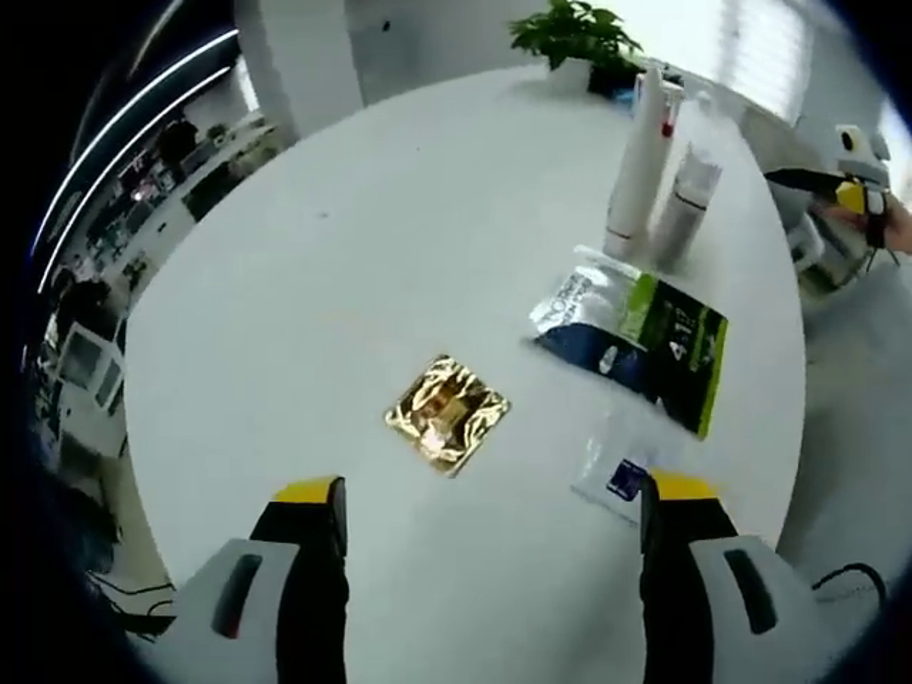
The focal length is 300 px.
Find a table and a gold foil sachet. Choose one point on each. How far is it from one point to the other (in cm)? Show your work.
Table: at (328, 285), depth ≈ 26.1 cm
Gold foil sachet: at (448, 413), depth ≈ 19.2 cm
Difference across the image ≈ 16.6 cm
Depth difference = 26.1 − 19.2 = 6.9 cm
Straight-line distance = √(difference across the image² + depth difference²) = √(16.6² + 6.9²) = 18.0 cm
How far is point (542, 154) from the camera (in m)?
0.370
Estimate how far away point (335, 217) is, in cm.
32.4
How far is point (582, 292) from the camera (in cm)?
23.0
